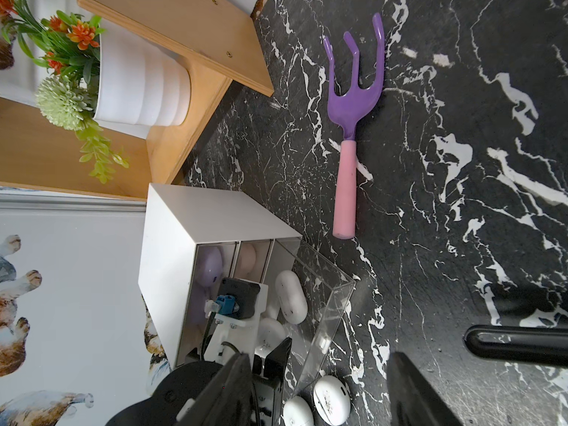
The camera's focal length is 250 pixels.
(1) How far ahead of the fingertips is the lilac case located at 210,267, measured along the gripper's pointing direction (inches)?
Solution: 6.6 inches forward.
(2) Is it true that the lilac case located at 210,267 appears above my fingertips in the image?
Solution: Yes.
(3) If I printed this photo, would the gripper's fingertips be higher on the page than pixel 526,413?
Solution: Yes.
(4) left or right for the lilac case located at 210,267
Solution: Left for the lilac case located at 210,267.
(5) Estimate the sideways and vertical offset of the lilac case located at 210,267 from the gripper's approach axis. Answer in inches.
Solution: Move 4.9 inches left and 3.2 inches down.
